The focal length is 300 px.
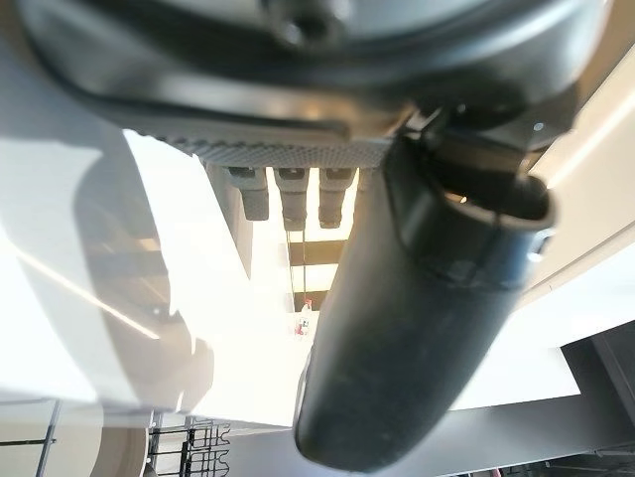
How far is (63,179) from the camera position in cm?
6.5

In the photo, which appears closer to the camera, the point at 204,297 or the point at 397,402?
the point at 397,402

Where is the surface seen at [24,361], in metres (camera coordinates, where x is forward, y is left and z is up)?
(0.063, 0.064, -0.023)

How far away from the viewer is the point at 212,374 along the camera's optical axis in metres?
0.139

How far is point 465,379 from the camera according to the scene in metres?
0.068

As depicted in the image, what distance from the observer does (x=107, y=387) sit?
84 mm

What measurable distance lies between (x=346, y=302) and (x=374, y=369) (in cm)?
1.6

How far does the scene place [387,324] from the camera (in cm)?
6.1

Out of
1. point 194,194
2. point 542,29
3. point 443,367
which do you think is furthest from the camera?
point 194,194

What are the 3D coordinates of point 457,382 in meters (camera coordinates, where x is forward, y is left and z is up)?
(0.067, -0.029, -0.029)

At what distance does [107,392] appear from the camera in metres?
0.085

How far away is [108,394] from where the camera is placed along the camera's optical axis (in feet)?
0.279

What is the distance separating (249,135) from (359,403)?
0.065 metres

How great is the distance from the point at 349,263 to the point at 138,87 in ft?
0.163

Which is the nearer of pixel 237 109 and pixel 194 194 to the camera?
pixel 237 109

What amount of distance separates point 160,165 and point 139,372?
64 mm

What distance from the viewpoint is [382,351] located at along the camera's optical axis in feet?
0.210

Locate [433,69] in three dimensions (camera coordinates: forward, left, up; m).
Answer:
(0.048, -0.016, 0.029)

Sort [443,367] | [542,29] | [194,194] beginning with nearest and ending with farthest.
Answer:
1. [542,29]
2. [443,367]
3. [194,194]

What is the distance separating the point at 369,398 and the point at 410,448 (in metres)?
0.024

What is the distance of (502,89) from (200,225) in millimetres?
106

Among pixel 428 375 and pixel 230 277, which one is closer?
pixel 428 375

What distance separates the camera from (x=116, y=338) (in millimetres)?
83
